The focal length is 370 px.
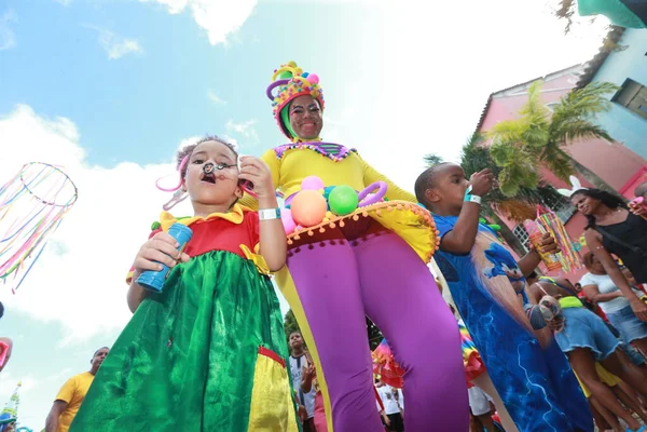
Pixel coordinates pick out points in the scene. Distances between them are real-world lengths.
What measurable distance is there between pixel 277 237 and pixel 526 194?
49.9ft

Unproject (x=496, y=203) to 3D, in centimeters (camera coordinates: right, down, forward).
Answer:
(701, -50, 1516)

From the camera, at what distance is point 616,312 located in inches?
174

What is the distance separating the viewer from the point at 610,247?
12.0ft

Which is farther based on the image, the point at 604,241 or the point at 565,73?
the point at 565,73

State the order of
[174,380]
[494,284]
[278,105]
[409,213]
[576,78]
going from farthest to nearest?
[576,78]
[278,105]
[494,284]
[409,213]
[174,380]

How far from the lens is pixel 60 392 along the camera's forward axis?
411 centimetres

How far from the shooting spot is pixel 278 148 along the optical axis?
2.36 meters

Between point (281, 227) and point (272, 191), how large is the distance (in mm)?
154

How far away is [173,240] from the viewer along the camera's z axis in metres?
1.30

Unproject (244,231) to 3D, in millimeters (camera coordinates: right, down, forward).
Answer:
(-345, 68, 1630)

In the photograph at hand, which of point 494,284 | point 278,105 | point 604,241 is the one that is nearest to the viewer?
point 494,284

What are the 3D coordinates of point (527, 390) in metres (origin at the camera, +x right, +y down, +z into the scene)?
(1.01, 0.86, 1.84)

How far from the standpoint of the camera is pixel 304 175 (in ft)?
7.22

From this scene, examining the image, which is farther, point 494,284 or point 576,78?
point 576,78

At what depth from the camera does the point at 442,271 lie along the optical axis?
237cm

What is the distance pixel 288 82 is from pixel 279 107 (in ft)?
0.65

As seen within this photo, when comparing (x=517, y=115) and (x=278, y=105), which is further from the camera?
(x=517, y=115)

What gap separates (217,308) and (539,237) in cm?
238

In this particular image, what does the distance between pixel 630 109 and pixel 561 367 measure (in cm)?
1588

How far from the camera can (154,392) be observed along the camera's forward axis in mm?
1071

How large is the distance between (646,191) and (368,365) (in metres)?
3.99

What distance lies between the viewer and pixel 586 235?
12.8 feet
